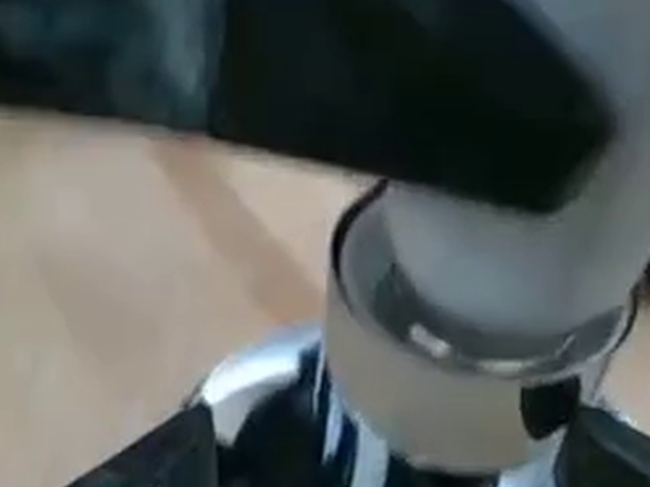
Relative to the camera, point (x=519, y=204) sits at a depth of 7.1 cm.
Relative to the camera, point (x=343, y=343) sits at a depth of 10.4 cm.
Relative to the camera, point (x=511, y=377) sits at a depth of 9.4 cm.
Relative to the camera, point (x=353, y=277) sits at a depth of 10.2 cm.
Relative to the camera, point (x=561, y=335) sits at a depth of 9.4 cm.
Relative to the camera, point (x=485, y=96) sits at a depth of 6.7 cm.
